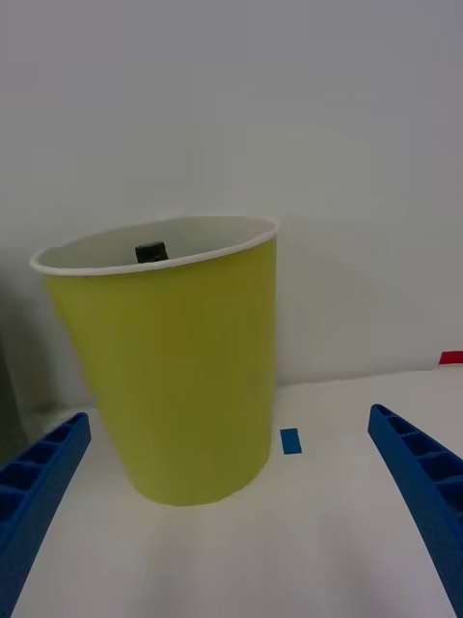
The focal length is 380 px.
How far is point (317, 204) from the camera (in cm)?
41.0
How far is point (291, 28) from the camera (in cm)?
34.4
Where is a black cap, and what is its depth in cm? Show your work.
Position in the image: (151, 252)
Endpoints: (136, 256), (165, 249)
Apparent span = sqrt((165 - 136)^2 + (256 - 249)^2) = 30 px
Physical span ≈ 3.0 cm
Depth = focal length * physical span / apparent span = 380 * 3.0 / 30 = 38.0 cm
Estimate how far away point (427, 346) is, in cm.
49.4
